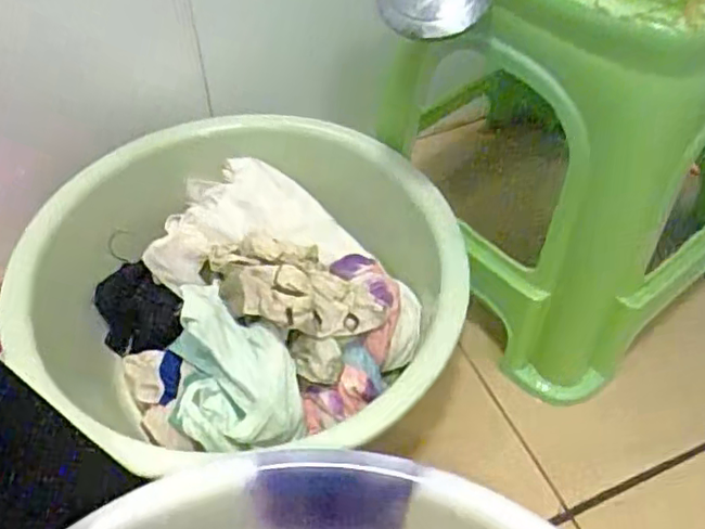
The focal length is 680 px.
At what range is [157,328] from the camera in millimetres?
641

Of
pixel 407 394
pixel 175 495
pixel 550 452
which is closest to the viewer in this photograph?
pixel 175 495

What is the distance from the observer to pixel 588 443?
60.5 centimetres

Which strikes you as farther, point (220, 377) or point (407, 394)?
point (220, 377)

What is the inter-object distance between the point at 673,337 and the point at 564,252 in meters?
0.199

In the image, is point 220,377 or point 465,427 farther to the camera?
point 465,427

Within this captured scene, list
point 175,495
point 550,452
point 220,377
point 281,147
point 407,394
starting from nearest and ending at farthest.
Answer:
point 175,495, point 407,394, point 220,377, point 550,452, point 281,147

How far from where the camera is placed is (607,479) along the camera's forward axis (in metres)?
0.585

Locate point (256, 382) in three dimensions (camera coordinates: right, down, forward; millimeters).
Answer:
(-77, 95, 543)

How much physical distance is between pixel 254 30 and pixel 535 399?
1.454 feet

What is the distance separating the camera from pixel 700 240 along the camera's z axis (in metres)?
0.612

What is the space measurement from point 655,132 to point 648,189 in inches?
1.78

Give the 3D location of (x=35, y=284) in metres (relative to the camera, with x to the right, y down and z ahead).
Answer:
(-0.299, 0.019, 0.637)

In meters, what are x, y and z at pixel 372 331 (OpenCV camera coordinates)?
(0.017, 0.055, 0.558)

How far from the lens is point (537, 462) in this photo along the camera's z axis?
59.3 cm

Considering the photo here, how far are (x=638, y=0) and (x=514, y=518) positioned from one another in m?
0.334

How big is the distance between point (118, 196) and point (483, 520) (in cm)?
45.1

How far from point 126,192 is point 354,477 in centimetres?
38.0

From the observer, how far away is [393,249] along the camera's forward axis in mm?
658

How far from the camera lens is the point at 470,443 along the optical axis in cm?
60.3

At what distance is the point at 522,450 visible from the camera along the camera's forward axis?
1.962 ft

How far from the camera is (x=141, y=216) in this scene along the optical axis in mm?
661

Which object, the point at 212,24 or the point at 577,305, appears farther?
the point at 212,24
